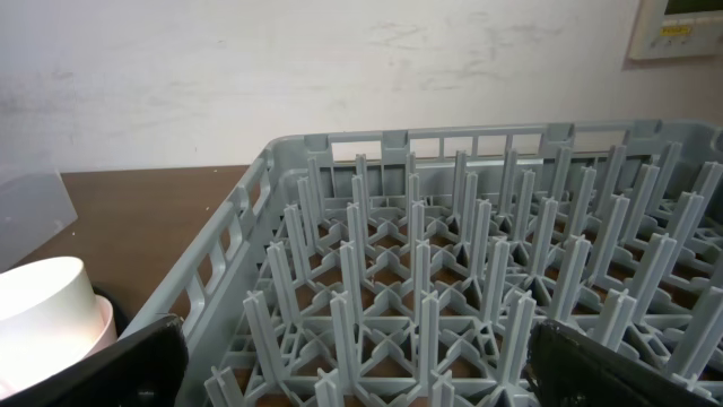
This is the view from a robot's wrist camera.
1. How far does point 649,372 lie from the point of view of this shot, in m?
Approx. 0.065 m.
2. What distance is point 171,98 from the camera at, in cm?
Approx. 60.2 cm.
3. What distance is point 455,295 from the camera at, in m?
Approx. 0.308 m.
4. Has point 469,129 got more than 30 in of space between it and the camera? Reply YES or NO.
NO.
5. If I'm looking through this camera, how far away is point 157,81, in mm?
Approx. 590 mm.
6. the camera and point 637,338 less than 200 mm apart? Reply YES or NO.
NO.
